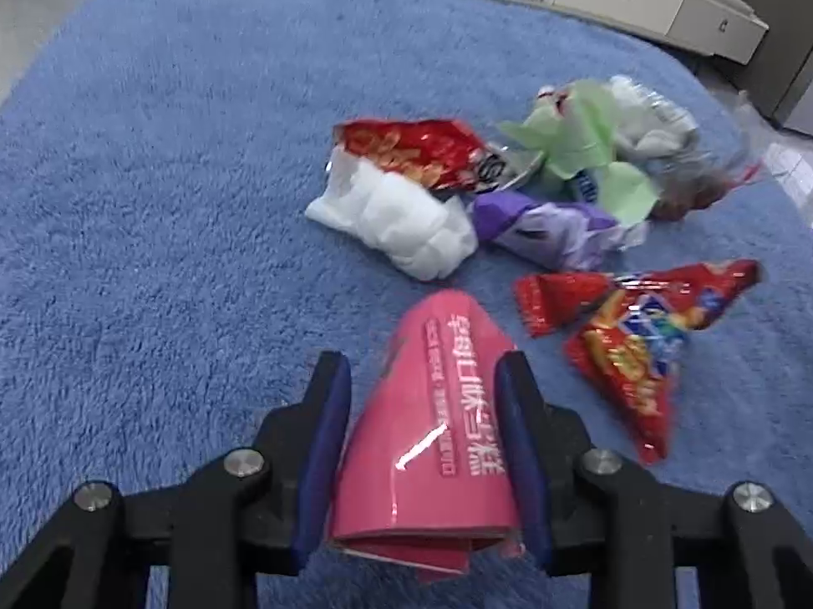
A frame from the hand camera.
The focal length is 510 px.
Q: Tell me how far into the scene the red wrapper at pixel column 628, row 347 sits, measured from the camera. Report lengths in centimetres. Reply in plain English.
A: Maybe 18.0 cm.
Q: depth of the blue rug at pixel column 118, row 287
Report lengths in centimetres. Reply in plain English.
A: Maybe 17.4 cm.
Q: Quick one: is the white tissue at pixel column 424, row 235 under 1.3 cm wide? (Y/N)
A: N
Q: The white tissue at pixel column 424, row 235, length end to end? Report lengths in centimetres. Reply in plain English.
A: It measures roughly 6.5 cm.
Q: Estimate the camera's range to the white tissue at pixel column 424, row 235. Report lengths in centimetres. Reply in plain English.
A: Somewhere near 20.1 cm.
